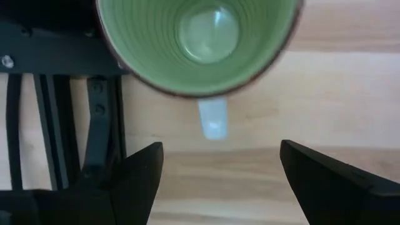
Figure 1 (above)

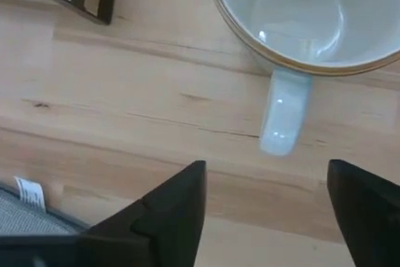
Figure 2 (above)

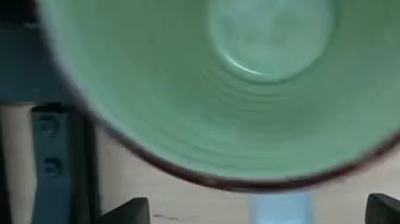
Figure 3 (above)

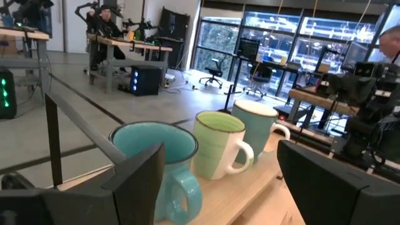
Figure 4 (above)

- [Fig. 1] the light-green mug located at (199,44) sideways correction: left 13 mm
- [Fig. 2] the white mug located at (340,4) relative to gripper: right 63 mm / up 55 mm / forward 137 mm
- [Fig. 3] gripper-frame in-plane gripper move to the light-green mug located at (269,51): right 11 mm / up 39 mm
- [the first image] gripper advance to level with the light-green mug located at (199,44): 100 mm
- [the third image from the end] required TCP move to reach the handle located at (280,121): right 7 mm / up 9 mm / forward 23 mm
